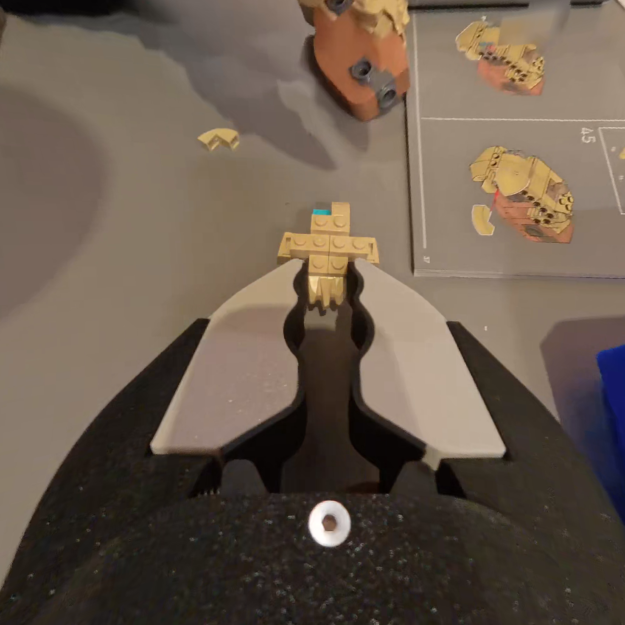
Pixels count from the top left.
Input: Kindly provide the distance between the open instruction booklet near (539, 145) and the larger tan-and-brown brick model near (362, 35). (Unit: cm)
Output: 11
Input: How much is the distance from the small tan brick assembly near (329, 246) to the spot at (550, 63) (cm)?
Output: 19
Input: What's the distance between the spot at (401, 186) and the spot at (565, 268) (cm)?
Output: 9
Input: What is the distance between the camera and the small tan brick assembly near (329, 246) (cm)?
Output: 13
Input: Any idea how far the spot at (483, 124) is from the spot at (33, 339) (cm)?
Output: 26
